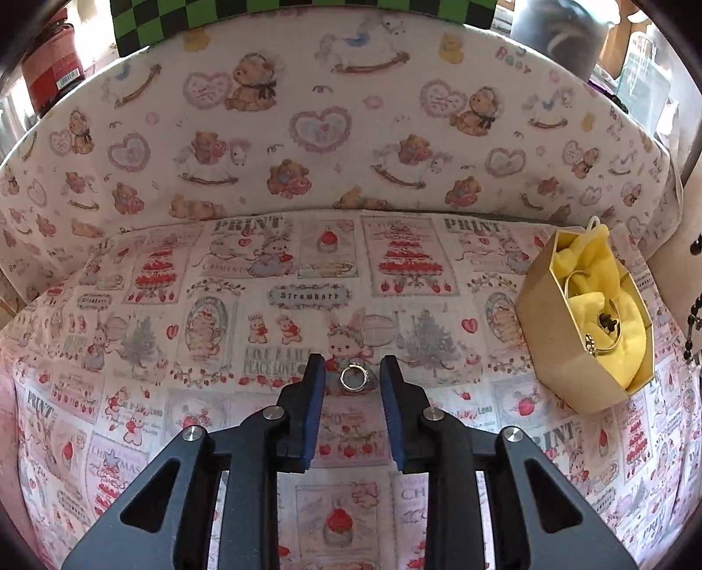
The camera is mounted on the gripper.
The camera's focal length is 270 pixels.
How far does the camera sit from the printed cloth at pixel column 307, row 263? In cm, please. -> 16.2
Does the camera see the point at column 408, row 94 from a shorter distance than the point at column 500, row 271? -> yes
closest to cam between the point at column 339, row 323 and the point at column 392, row 233? -> point at column 339, row 323
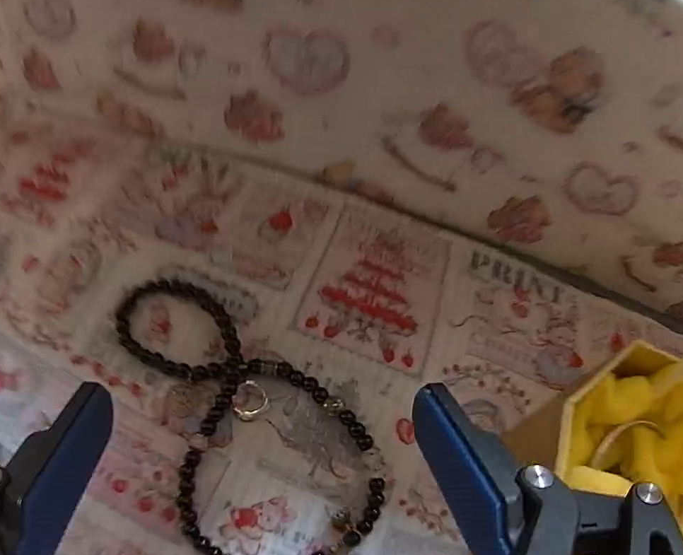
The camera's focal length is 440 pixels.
How far does the camera sit from the point at column 101, row 247? In cm, please. -> 16.5
Does the camera see the point at column 208, row 102 from a shorter distance than the point at column 319, row 371? -> no
closest to cam between the point at column 181, row 452 and the point at column 340, row 379? -> point at column 181, row 452
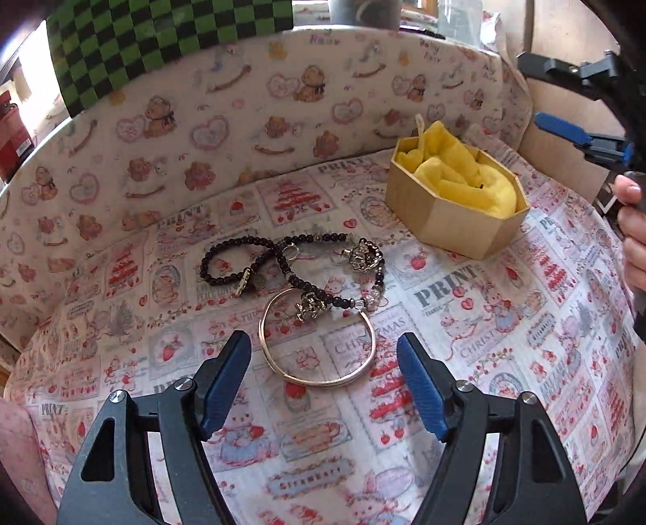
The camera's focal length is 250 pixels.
How far does the camera sit from the gold octagonal box at pixel column 444, row 218? In cm, please. -> 14.6
Does the camera see the point at column 375, row 275 from a shorter distance than the point at column 177, row 183? -> yes
closest to cam between the point at column 176, row 329 and the point at column 182, row 200? -> point at column 176, row 329
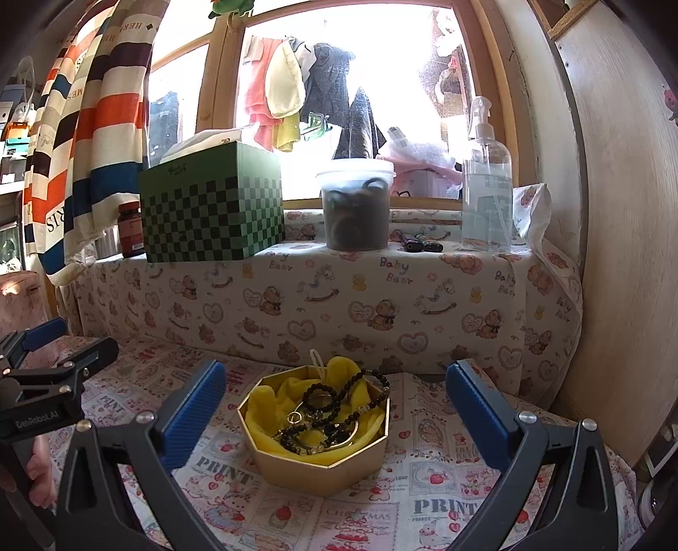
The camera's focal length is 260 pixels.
How far does the camera sit from the gold box at pixel column 322, row 471? In cm, please. -> 13.2
Does the camera see the point at column 242, row 208 from a shorter distance than the point at column 247, row 73? -> yes
closest to cam between the point at column 376, row 103 and the point at column 138, row 256? -> point at column 138, row 256
